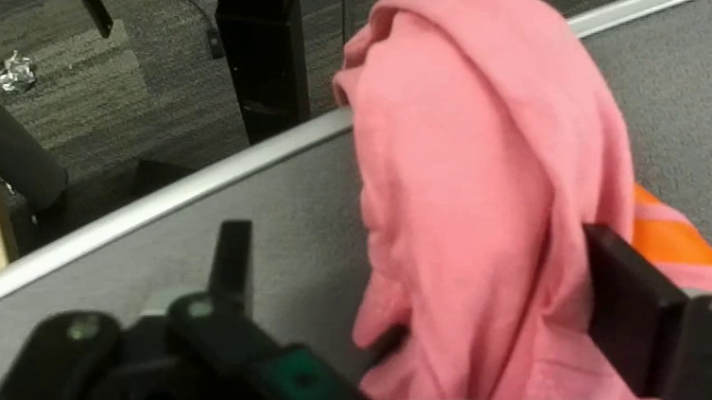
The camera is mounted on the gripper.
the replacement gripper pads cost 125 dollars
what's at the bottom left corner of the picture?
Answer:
it's a black mechanical part that looks like one of the gripper's fingers.
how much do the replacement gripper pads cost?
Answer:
125 dollars
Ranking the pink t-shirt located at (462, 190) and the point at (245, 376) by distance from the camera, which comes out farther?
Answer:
the pink t-shirt located at (462, 190)
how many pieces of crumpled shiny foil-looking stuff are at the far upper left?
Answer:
just one
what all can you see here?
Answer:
there's a bunched-up pink cloth with some orange stripes by it, black gripper parts, a grey surface with a pale edge, and a carpeted floor with dark furniture legs.
